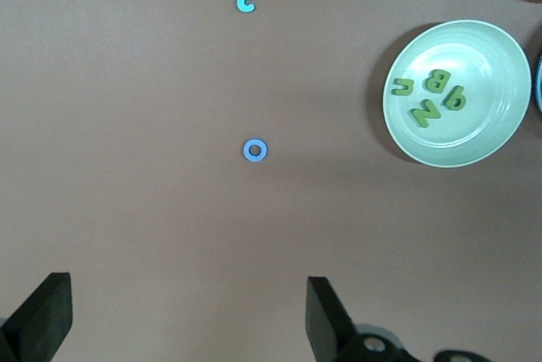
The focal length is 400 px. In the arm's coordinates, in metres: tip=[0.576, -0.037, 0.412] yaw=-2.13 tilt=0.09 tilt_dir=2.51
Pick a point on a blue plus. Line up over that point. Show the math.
Blue plus: at (247, 7)
Going straight down, the gripper lands at: (209, 134)
Offset right in the picture ~ 0.054 m
Offset up in the picture ~ 0.172 m
Picture right, in the arm's axes = (cos(yaw), sin(yaw)) = (cos(-2.13), sin(-2.13)) = (-0.531, -0.848)
Picture up, in the arm's axes = (-sin(yaw), cos(yaw)) = (0.848, -0.531)
Move = offset right * picture right + offset up * picture up = 0.054 * (-0.531, -0.848) + 0.172 * (0.848, -0.531) = (0.117, -0.137) m
Target = tip + move = (0.576, -0.037) + (0.117, -0.137) = (0.693, -0.174) m
Length of the move = sqrt(0.117**2 + (-0.137)**2) = 0.180 m
Lined up to begin with (within 0.02 m)? 0.180 >= 0.02, so no
